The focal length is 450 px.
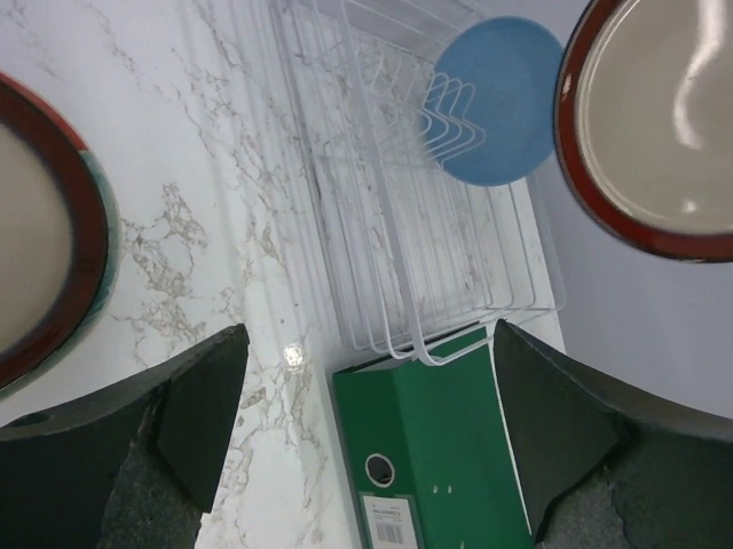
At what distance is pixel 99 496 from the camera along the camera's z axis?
69mm

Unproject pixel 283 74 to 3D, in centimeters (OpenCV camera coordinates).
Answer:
(-9.3, -21.0, 46.4)

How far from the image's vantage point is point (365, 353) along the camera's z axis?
0.468 meters

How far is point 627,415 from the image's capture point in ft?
0.238

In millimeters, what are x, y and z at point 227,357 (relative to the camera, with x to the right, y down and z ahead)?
(-42, 23, 128)

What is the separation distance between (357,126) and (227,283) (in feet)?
0.860

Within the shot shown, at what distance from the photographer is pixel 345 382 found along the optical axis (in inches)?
16.06

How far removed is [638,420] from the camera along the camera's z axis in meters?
0.069

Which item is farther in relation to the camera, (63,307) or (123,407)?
(63,307)

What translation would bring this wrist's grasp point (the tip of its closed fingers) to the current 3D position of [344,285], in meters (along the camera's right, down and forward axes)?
(-0.028, -0.009, 0.316)

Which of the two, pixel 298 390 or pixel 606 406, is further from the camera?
pixel 298 390

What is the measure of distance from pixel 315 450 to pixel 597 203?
306 mm

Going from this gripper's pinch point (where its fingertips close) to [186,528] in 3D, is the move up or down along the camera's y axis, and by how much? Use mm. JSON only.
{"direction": "down", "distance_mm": 39}

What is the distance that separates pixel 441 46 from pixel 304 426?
54.1 centimetres

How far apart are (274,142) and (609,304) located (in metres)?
0.688

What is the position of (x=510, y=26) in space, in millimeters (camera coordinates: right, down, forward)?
(158, -288, 512)

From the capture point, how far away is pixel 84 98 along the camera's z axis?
1.058 ft

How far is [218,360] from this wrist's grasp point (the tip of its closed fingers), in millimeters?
50

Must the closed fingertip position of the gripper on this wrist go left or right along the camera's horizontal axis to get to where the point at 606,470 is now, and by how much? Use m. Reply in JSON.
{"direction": "right", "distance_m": 0.041}

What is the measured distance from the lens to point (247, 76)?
431mm

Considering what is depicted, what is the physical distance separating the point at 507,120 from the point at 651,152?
0.926 feet

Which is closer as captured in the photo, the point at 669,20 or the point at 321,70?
the point at 669,20

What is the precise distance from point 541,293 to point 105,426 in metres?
0.795

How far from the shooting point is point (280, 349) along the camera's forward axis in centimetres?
39.6

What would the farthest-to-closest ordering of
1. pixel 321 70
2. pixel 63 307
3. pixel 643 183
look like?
pixel 321 70 → pixel 643 183 → pixel 63 307

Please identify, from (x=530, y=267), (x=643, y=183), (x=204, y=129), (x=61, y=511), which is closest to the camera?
(x=61, y=511)

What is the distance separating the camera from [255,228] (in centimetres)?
40.4
